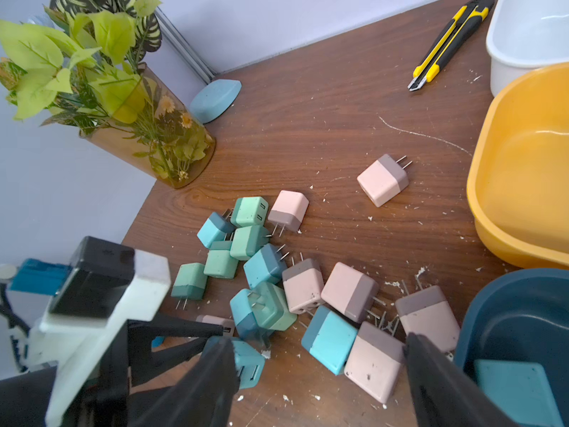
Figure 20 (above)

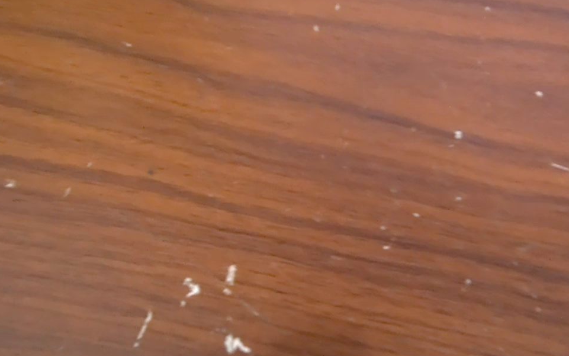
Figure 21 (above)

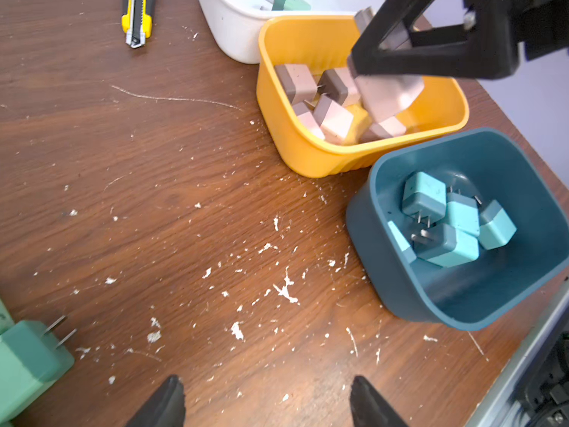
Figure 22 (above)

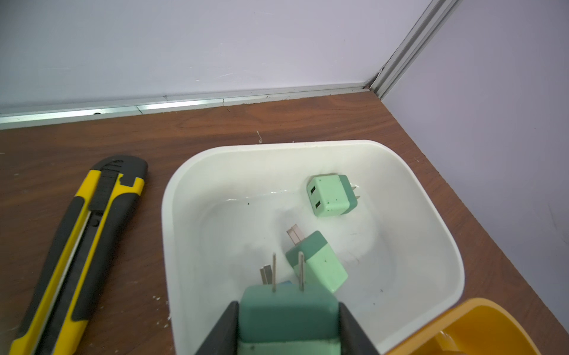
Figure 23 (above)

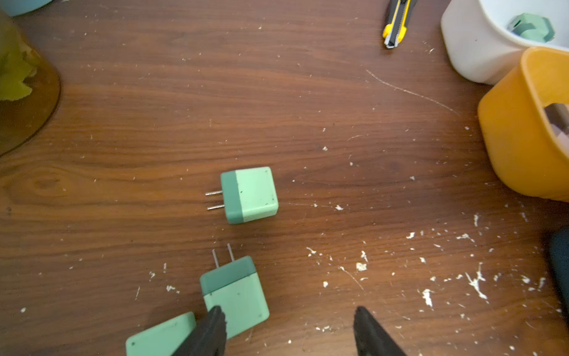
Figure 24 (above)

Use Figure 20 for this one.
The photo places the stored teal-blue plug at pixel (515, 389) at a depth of 14.2 cm.
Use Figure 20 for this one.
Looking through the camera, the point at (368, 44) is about 47.8 cm away.
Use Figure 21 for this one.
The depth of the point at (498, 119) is 12.5 cm.
